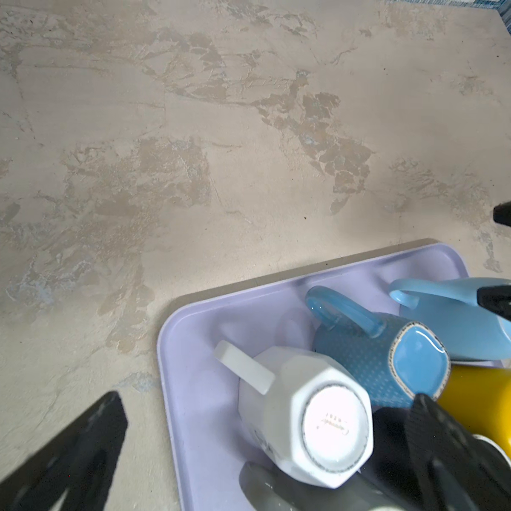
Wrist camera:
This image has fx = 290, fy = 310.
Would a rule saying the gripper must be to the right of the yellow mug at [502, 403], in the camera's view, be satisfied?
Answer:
No
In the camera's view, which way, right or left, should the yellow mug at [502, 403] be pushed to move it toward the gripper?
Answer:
Left
